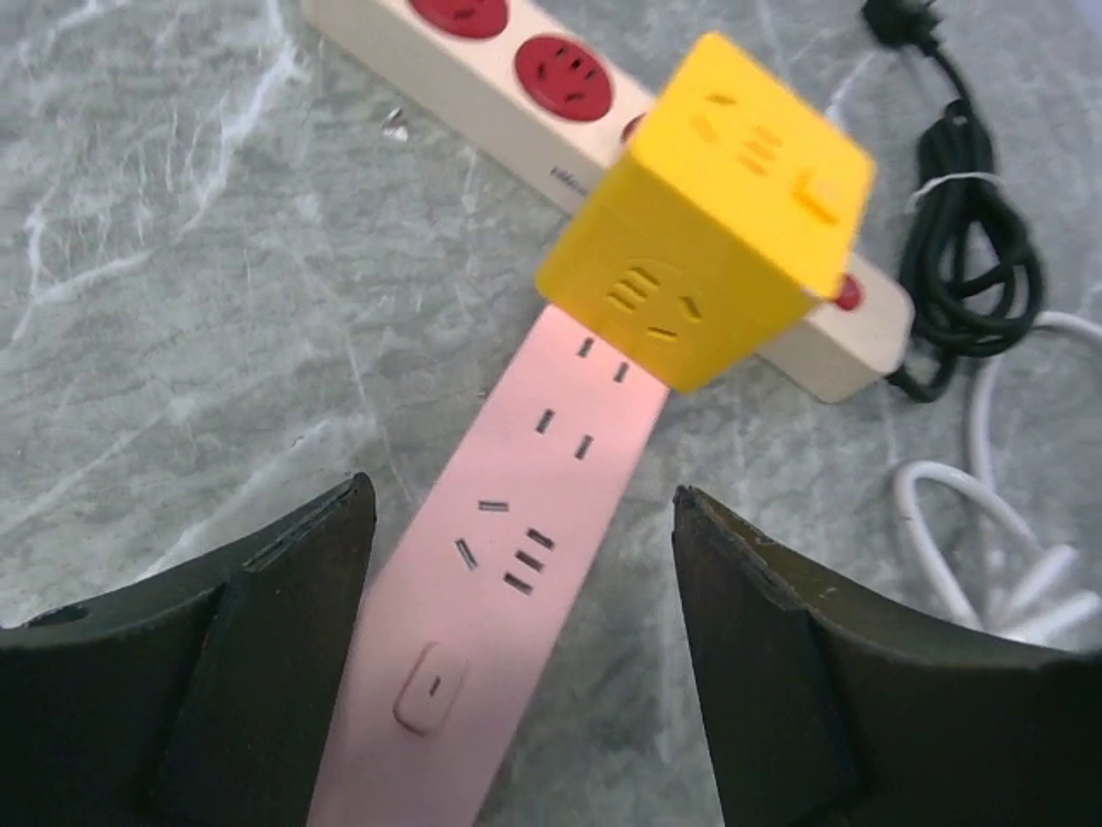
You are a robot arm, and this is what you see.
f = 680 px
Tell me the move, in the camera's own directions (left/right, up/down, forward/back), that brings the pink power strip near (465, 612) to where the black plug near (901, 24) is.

0.216 m right; 0.264 m up; 0.223 m forward

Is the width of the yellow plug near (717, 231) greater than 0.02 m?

yes

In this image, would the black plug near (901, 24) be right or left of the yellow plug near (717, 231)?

right

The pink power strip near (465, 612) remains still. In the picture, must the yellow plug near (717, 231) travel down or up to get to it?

down

